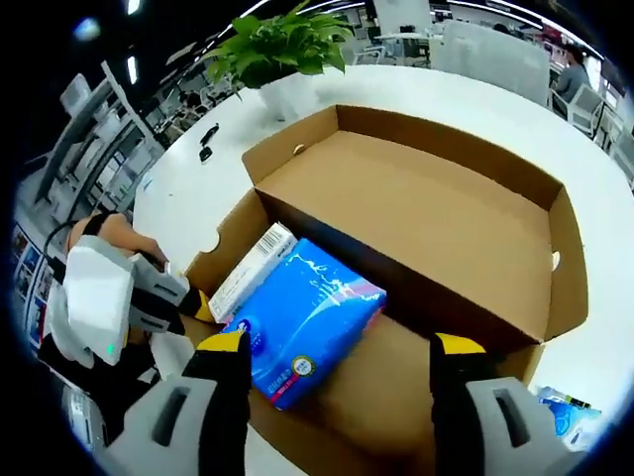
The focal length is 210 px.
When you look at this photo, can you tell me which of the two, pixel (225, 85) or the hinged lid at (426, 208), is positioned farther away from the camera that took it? It would be pixel (225, 85).
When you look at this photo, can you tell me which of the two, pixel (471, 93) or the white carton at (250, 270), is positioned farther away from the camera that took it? It would be pixel (471, 93).
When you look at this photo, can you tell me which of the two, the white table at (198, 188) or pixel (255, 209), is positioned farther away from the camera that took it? It would be the white table at (198, 188).
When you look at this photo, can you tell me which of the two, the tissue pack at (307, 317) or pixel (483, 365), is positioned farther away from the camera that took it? It would be the tissue pack at (307, 317).
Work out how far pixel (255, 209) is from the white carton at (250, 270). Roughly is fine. About 7 centimetres apart.
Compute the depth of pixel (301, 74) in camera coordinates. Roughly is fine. 39 centimetres, roughly.
